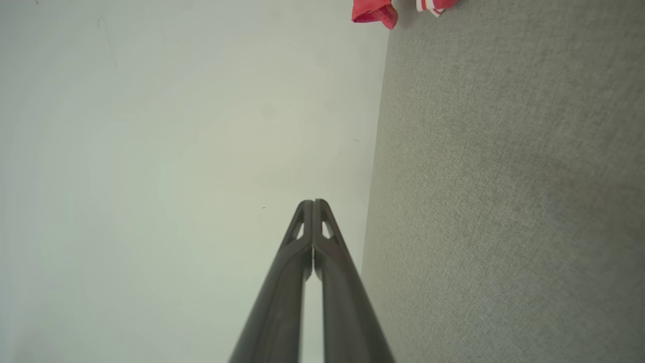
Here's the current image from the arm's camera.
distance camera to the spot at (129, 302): 84 cm
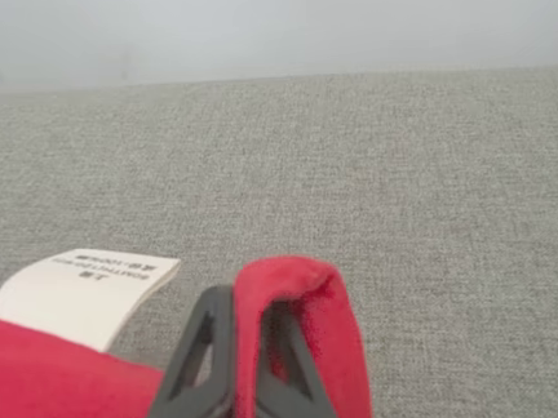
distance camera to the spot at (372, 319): 18 cm
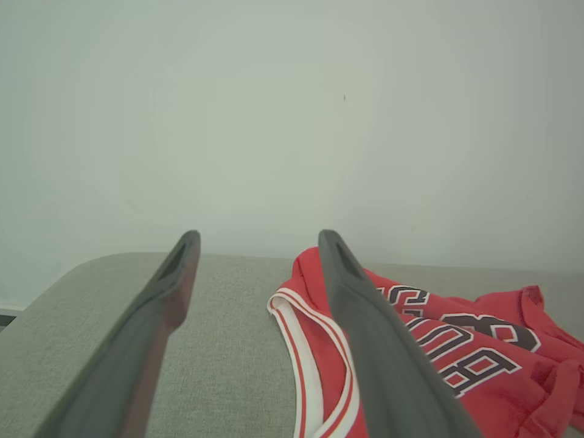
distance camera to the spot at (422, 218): 64 cm
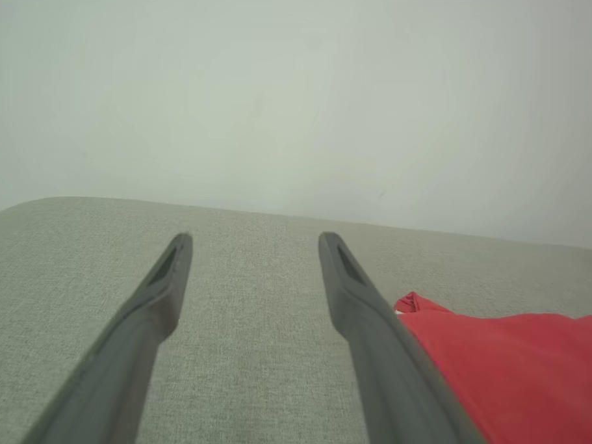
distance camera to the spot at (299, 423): 20 cm
